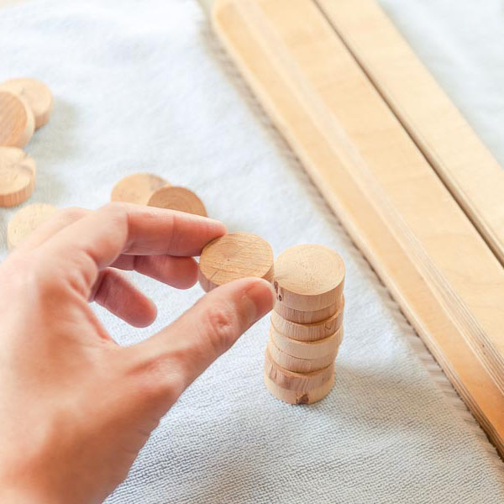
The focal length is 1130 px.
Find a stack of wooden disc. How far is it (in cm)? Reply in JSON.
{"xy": [305, 323], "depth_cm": 50.0}
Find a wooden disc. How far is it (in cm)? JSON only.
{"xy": [307, 345], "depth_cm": 50.6}
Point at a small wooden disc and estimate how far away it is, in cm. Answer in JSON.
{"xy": [234, 259], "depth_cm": 47.9}
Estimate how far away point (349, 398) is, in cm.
54.8
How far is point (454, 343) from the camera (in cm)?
56.1
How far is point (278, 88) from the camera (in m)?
0.678
